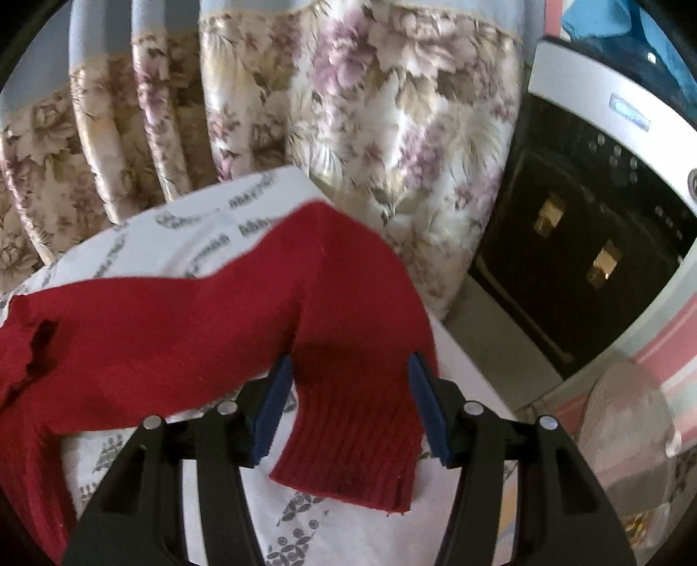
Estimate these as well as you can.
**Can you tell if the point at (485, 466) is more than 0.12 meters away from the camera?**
No

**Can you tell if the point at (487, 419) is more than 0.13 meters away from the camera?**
No

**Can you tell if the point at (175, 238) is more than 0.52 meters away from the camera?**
No

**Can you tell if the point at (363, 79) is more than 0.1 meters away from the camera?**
Yes

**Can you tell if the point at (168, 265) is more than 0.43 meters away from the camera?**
No

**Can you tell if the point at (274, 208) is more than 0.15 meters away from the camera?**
Yes

